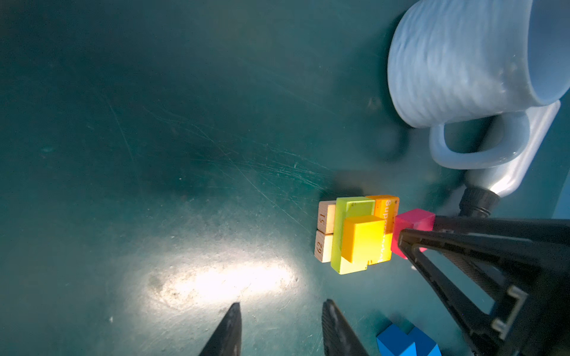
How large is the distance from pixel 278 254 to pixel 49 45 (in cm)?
18.1

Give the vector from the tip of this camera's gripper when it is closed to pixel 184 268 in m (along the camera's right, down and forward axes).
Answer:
(-0.070, -0.001, 0.053)

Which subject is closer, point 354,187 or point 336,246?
point 336,246

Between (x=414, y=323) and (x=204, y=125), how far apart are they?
35.1 cm

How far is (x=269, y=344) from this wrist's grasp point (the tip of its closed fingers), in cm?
12.7

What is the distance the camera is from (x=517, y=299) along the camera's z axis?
0.312ft

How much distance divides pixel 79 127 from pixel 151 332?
0.14 meters

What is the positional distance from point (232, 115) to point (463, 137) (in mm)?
274

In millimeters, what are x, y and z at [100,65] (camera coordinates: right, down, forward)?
(-99, -67, 110)

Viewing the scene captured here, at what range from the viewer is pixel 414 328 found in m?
0.28

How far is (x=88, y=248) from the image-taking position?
0.12 metres

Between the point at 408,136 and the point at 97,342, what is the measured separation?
11.99 inches

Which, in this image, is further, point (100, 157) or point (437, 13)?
point (437, 13)

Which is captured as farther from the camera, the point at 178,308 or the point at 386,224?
the point at 386,224

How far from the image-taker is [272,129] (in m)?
0.15

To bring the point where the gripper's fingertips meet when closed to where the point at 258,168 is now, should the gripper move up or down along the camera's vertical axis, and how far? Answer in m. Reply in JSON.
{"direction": "up", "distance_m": 0.070}

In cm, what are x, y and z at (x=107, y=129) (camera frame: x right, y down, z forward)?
(-10.1, -3.7, 11.6)

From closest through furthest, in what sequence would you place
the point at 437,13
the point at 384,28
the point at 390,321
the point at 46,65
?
the point at 46,65 < the point at 437,13 < the point at 384,28 < the point at 390,321

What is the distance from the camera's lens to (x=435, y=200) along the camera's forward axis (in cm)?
24.4

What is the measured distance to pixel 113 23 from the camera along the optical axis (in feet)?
0.36

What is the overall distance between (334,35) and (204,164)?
0.14 m

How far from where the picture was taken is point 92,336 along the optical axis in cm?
13.3

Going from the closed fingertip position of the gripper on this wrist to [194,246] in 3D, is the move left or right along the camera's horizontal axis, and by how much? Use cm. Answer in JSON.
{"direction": "left", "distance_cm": 6.3}

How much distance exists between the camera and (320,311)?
0.21 metres

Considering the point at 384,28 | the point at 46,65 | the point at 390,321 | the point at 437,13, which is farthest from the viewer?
the point at 390,321

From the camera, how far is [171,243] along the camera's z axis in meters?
0.14

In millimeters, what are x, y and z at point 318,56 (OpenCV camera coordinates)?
(29, -101, 154)
